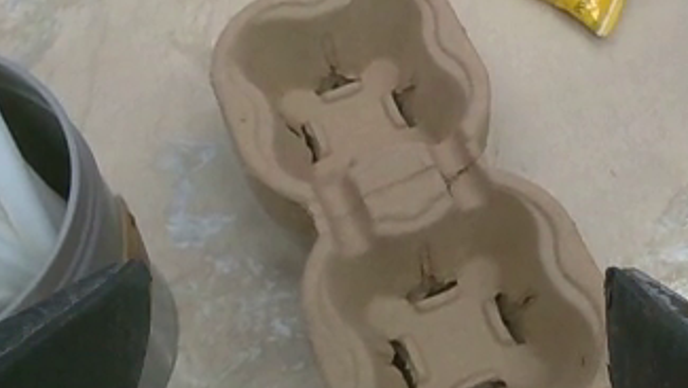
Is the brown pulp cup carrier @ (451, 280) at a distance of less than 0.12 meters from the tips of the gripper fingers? No
